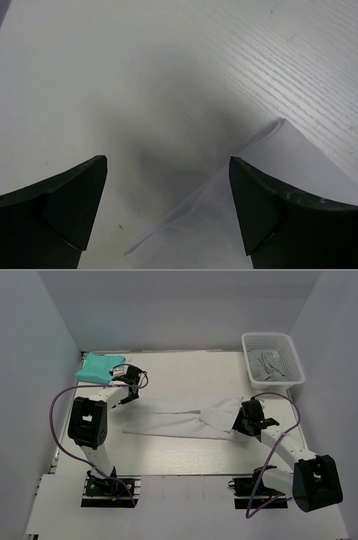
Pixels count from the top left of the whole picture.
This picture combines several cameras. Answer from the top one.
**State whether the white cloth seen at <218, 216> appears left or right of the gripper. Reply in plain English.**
Relative to the gripper, the white cloth seen at <218, 216> is on the right.

